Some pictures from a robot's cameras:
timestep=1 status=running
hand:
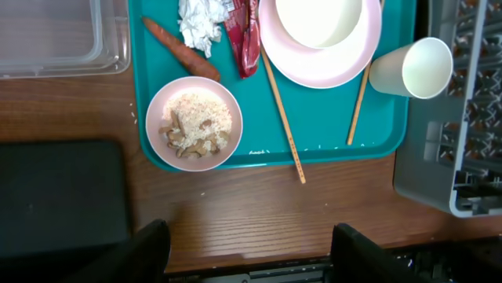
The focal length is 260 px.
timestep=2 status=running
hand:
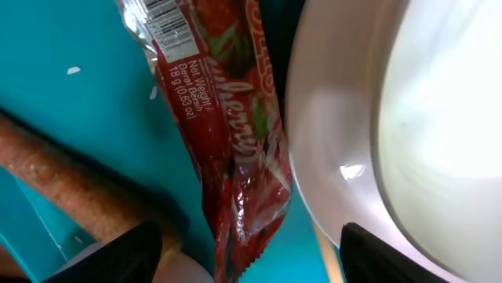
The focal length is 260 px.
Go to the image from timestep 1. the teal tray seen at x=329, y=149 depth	41 centimetres
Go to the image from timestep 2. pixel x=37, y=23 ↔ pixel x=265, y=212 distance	12 centimetres
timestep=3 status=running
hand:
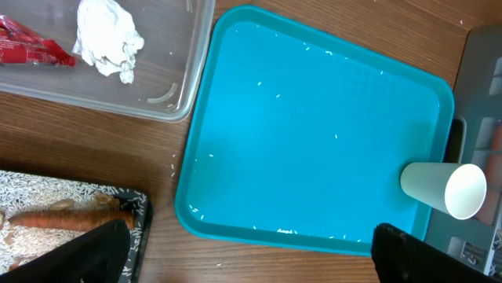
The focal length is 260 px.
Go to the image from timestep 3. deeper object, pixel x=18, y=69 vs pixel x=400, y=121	Pixel x=400, y=121
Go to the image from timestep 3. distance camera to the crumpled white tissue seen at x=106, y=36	26 centimetres
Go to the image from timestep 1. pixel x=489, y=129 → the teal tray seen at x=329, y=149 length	30 centimetres
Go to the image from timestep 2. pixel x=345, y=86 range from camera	9 centimetres
